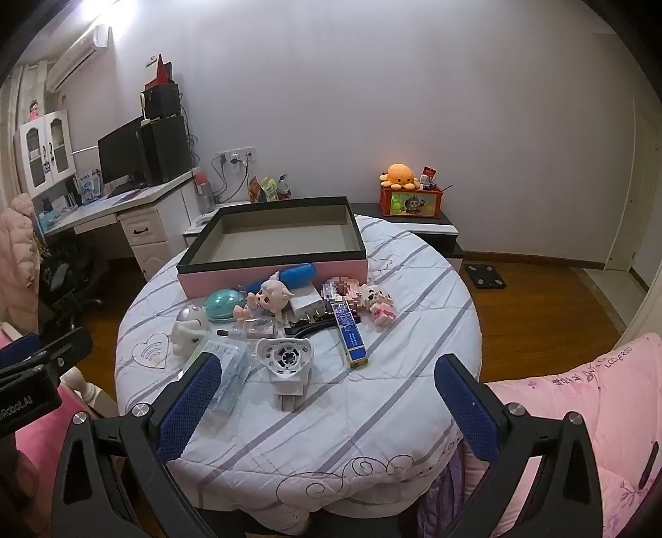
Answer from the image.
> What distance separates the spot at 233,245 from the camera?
Around 48 centimetres.
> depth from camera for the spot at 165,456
Around 5 centimetres.
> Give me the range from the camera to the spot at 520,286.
Around 141 centimetres.
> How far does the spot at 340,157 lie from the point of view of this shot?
Around 132 centimetres.
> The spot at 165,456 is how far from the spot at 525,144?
Around 195 centimetres.
